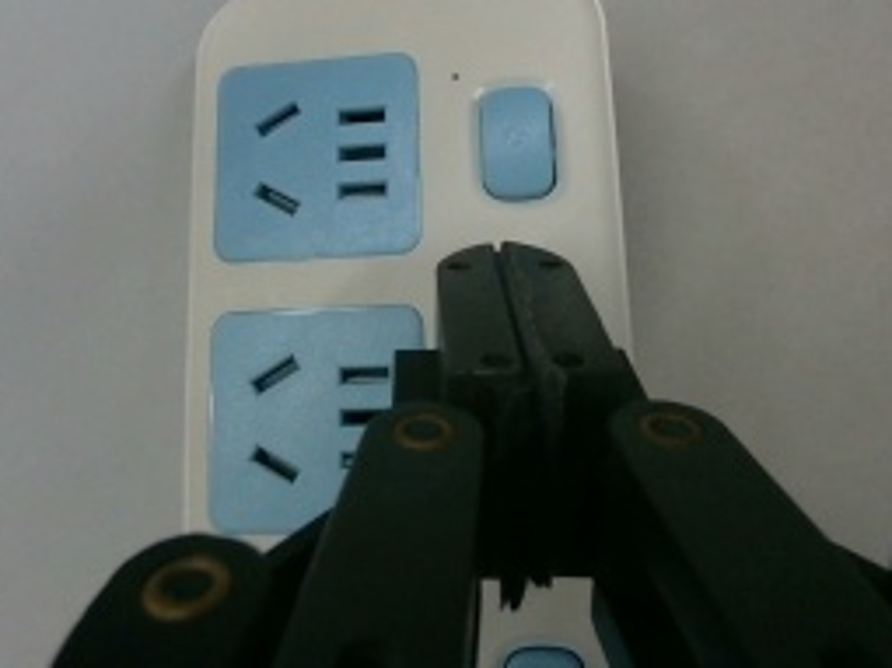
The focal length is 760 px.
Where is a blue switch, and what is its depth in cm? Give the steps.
Location: (515, 127)
Opposite edges: (517, 89), (517, 201)
Size in pixels = 201 - 89 = 112 px
True size: about 1.9 cm
Distance from the camera = focal length * true size / size in pixels = 760 * 1.9 / 112 = 12.9 cm
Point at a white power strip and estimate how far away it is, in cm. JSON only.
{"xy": [404, 96], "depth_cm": 12.8}
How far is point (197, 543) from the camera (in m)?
0.06
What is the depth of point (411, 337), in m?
0.12
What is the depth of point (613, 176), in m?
0.12
